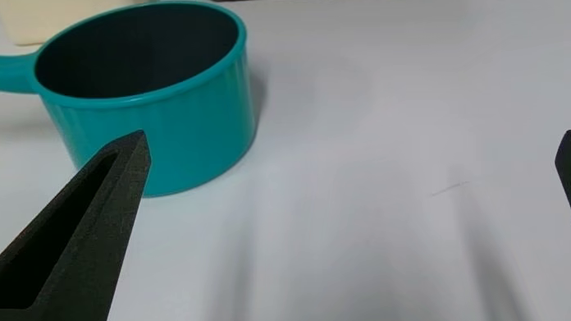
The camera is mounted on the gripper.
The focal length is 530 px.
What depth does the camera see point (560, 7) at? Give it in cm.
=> 38.1 centimeters
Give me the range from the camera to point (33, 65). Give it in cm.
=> 24.8 centimeters
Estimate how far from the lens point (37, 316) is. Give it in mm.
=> 76 millimeters
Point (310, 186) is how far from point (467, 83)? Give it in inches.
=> 5.1 inches
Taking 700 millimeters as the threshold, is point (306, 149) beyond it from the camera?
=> no
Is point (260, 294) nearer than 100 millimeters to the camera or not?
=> no
